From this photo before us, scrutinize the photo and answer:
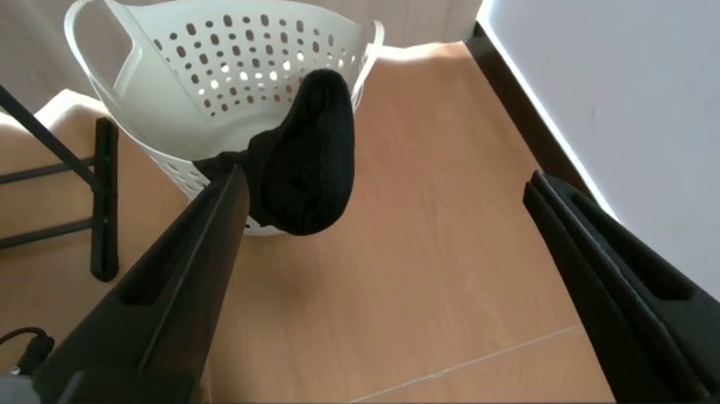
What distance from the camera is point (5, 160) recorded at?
87.7 centimetres

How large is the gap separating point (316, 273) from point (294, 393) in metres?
0.221

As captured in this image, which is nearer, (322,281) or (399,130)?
(322,281)

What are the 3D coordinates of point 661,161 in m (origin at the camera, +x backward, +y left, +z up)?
(-0.659, -0.521, 0.070)

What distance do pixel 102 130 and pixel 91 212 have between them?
20.7 centimetres

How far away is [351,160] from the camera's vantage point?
51.0 centimetres

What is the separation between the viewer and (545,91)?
895 millimetres

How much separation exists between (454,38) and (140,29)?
2.670 ft

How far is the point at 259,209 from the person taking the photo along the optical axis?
0.503 m

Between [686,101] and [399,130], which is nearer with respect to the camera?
[686,101]

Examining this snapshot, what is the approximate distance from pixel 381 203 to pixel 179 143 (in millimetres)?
440

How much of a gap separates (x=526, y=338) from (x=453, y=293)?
15.7 cm

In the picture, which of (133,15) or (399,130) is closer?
(133,15)

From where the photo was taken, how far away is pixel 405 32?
105.8 centimetres

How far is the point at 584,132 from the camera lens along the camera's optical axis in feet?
2.657

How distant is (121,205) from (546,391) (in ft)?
3.026

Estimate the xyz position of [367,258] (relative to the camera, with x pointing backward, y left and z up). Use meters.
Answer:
(-0.798, -0.017, -0.117)

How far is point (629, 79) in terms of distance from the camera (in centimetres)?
68.0

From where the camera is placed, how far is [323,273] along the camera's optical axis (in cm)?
77.8

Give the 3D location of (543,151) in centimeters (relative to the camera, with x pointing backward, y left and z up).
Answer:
(-94.1, -45.1, 12.4)

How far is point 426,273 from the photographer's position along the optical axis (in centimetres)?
79.1

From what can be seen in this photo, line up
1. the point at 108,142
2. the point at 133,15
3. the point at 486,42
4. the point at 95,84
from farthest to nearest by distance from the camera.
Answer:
1. the point at 486,42
2. the point at 108,142
3. the point at 133,15
4. the point at 95,84

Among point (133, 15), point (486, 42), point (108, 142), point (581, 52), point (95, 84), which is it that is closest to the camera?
point (95, 84)
